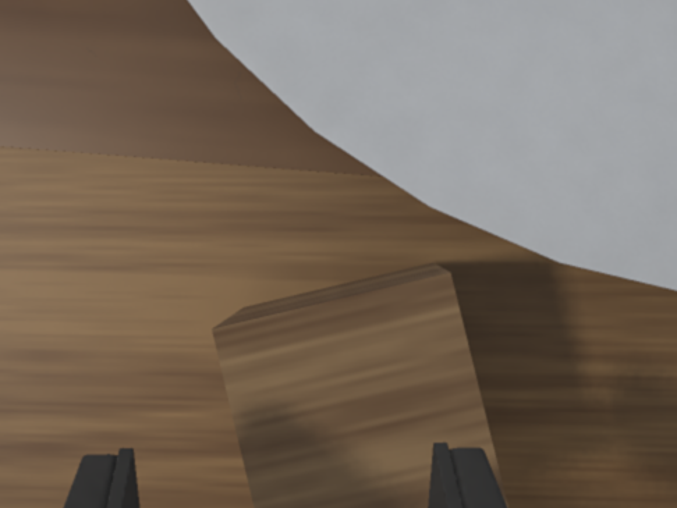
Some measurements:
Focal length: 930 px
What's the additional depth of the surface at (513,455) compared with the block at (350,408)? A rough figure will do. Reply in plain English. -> Just about 3cm.
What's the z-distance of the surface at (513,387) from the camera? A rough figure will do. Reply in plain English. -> It's 17cm away.
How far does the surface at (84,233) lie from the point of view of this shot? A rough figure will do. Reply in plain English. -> I'd estimate 17cm.
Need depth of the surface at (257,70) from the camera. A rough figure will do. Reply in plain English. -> It's about 15cm away.
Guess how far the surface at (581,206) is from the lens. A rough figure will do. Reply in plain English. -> That's 15cm.
